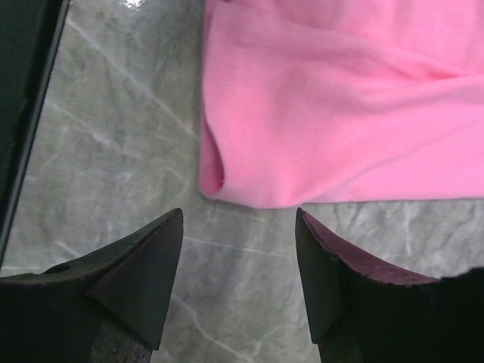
Q: Is the cloth near (338,100) to the gripper's left or to its right?
A: Right
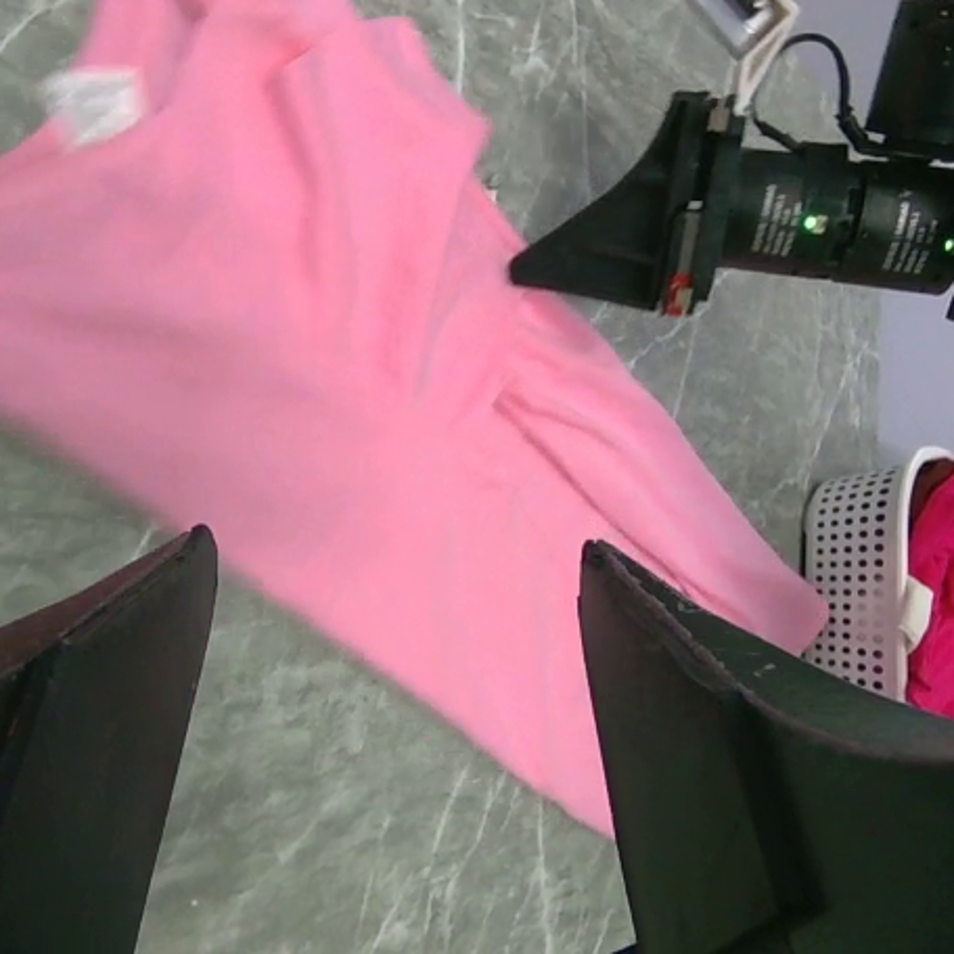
Q: Is the white care label near (93,101) to the gripper's left or to its right?
A: Left
